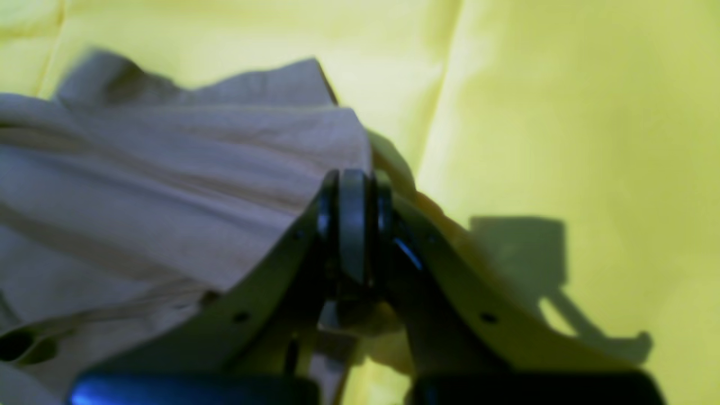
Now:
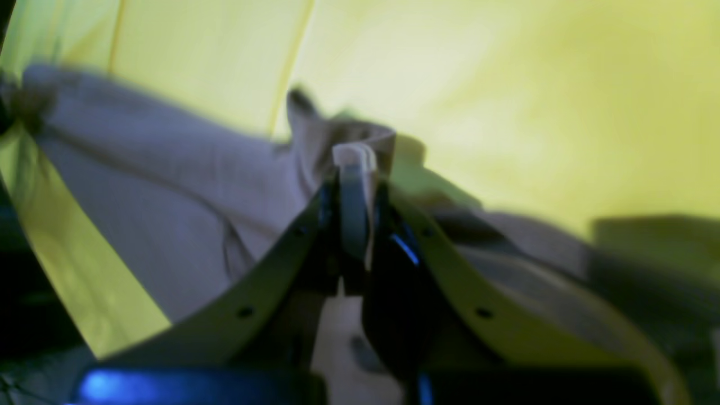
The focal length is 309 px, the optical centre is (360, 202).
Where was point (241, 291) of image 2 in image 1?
on the gripper
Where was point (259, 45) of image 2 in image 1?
out of view
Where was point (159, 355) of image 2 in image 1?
on the gripper
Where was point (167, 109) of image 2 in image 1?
out of view
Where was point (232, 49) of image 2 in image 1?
out of view
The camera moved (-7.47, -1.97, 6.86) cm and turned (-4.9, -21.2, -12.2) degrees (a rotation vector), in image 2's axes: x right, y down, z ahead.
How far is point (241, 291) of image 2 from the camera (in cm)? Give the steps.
Match in image 1: it moves with the camera, so can't triangulate
Depth ≈ 6.4 cm
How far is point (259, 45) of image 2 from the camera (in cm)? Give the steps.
Match in image 1: out of view, so can't triangulate
Depth ≈ 20.1 cm
